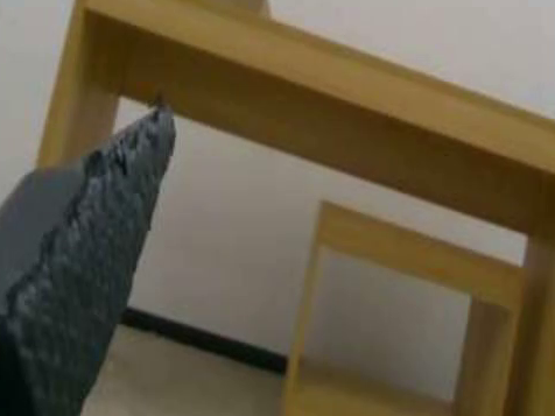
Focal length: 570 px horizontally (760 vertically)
closer to camera (the point at (x=212, y=133) vs the point at (x=550, y=369)): point at (x=550, y=369)
closer to camera (the point at (x=2, y=69) vs the point at (x=338, y=65)): point at (x=338, y=65)
closer to camera (the point at (x=276, y=291) vs the point at (x=276, y=404)): point at (x=276, y=404)
estimated 3D distance, the point at (x=276, y=404) to the point at (x=212, y=133) (m): 0.7
Euclidean the point at (x=338, y=65)–the point at (x=276, y=291) (m): 0.8
line length the point at (x=454, y=401) to the point at (x=550, y=369) (m): 0.5
range to the point at (x=454, y=401) (m): 1.8
